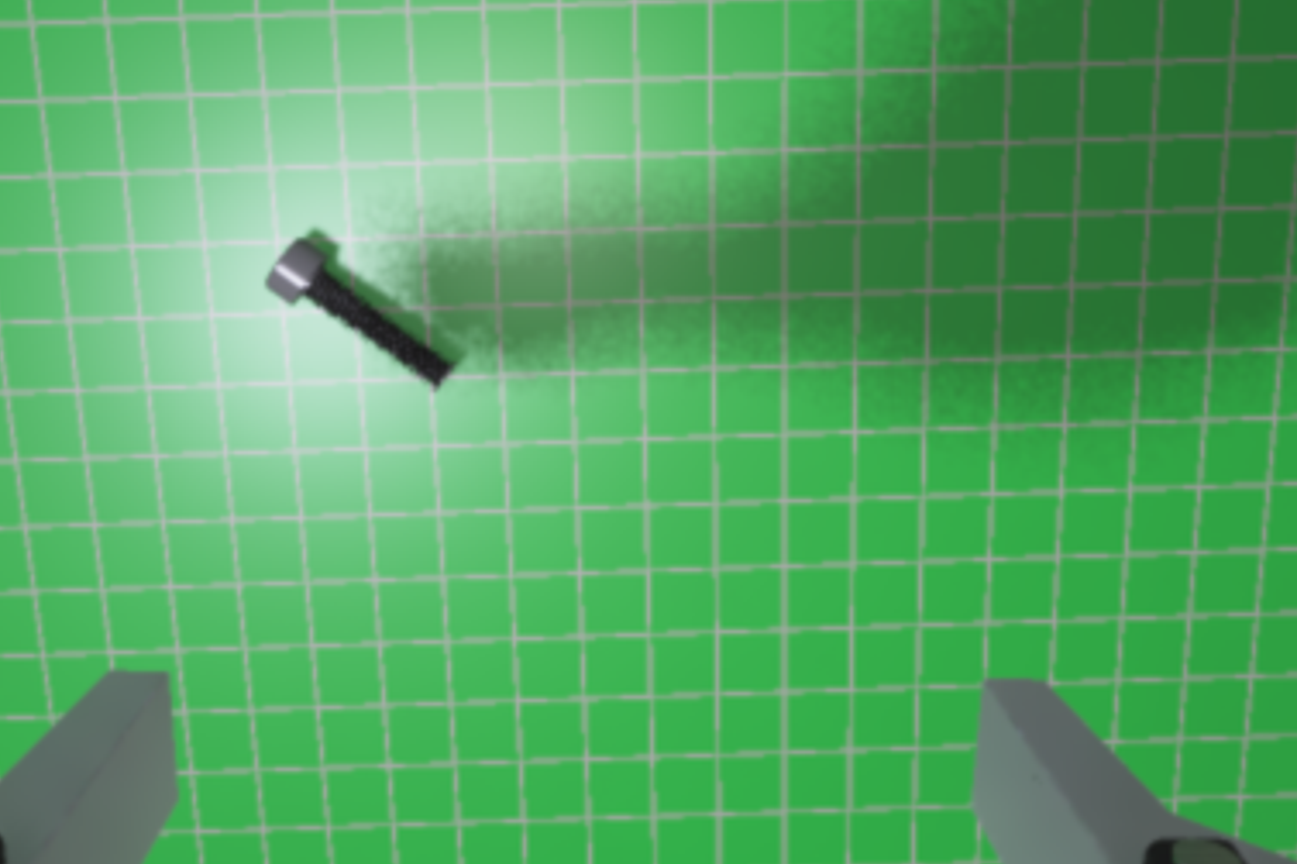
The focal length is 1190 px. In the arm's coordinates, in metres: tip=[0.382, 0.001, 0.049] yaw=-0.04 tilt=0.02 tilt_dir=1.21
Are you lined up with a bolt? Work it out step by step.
Bolt: at (352, 311)
Spot straight below the gripper: (575, 422)
Offset right in the picture ~ -0.043 m
Offset up in the picture ~ 0.024 m
Picture right, in the arm's axes = (cos(yaw), sin(yaw)) = (cos(-0.04), sin(-0.04)) = (0.999, -0.040)
Picture up, in the arm's axes = (-sin(yaw), cos(yaw)) = (0.040, 0.999)
Move = offset right * picture right + offset up * picture up = -0.043 * (0.999, -0.040) + 0.024 * (0.040, 0.999) = (-0.042, 0.026) m
New position = tip + move = (0.382, 0.001) + (-0.042, 0.026) = (0.340, 0.027) m
Distance to move = sqrt((-0.042)**2 + 0.026**2) = 0.049 m
Lined up (within 0.02 m)? 0.049 >= 0.02, so no
